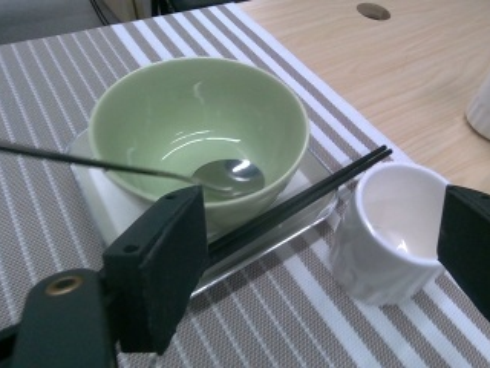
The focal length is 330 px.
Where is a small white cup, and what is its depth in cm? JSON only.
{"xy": [386, 264], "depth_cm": 17.3}
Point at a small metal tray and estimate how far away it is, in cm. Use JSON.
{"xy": [115, 209], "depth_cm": 22.1}
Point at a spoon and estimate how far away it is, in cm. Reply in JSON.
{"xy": [230, 177], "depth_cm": 23.1}
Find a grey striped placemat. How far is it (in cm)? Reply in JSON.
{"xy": [276, 318], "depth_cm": 19.5}
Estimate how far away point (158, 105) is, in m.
0.220
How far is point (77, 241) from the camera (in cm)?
20.5
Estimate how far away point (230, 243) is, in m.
0.195
